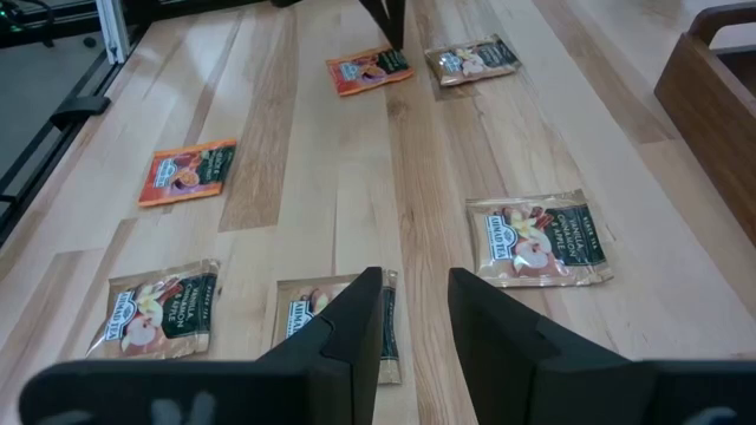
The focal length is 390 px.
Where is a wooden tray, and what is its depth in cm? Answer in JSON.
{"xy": [706, 82], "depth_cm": 24.9}
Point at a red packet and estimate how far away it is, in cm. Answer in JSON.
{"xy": [376, 66], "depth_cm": 38.4}
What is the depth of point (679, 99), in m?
0.28
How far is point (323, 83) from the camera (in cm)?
38.4
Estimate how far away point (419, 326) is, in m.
0.22
